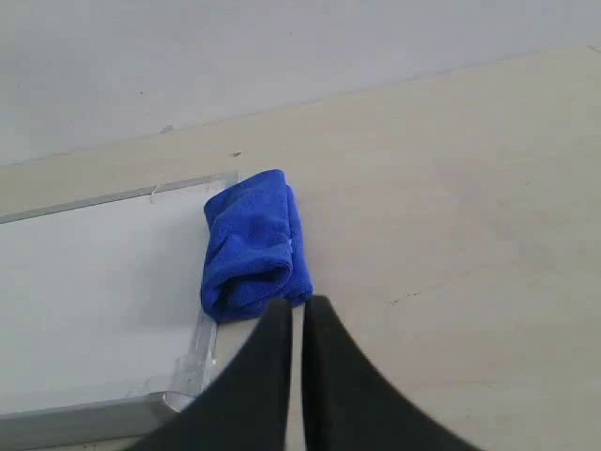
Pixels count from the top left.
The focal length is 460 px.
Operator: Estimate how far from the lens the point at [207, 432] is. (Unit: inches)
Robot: about 2.5 inches
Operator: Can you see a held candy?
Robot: no
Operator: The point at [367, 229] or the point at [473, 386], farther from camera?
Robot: the point at [367, 229]
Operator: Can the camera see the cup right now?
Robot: no
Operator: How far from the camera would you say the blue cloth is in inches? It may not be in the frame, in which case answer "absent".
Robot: about 15.1 inches
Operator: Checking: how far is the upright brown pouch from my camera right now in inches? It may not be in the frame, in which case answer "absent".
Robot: absent
